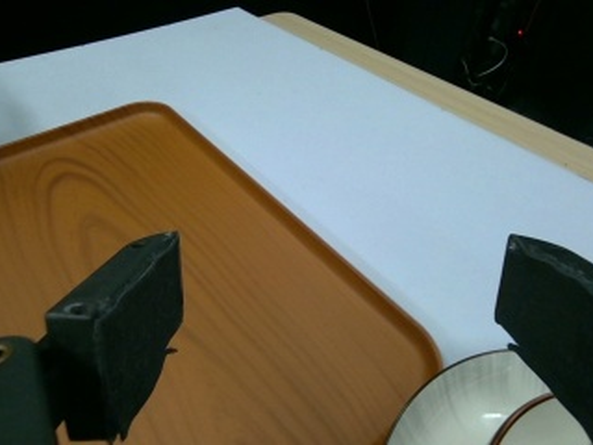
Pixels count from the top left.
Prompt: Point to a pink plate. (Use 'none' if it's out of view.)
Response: none

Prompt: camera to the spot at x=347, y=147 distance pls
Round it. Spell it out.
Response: Thirty-eight centimetres.

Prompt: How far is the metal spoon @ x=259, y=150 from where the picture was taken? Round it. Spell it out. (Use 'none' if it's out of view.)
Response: none

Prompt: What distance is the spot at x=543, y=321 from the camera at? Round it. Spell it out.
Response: Eight centimetres.

